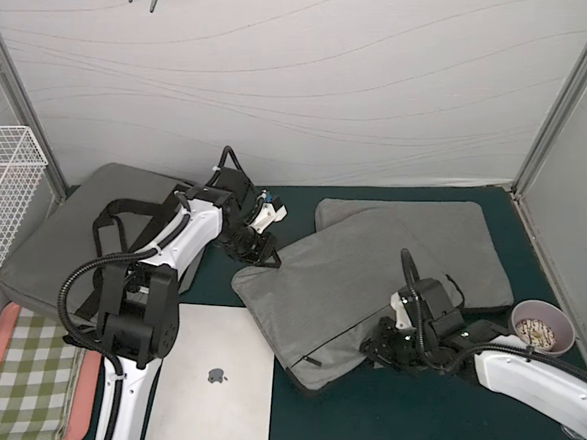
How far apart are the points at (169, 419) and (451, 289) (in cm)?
60.0
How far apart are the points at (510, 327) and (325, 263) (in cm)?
37.7
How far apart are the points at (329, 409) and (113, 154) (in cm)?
76.3
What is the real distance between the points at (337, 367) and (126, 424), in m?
0.375
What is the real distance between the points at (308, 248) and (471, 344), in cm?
44.9
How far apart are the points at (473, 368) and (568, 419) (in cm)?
12.4
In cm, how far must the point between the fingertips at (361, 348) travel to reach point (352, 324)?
4.5
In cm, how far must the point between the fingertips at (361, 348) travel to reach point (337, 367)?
6.3
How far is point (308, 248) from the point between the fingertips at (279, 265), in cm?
7.4
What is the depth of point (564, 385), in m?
0.520
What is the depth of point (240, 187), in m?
0.892
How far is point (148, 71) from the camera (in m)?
1.011
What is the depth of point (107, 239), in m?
1.058
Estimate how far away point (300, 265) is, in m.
1.000
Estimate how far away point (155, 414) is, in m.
0.863
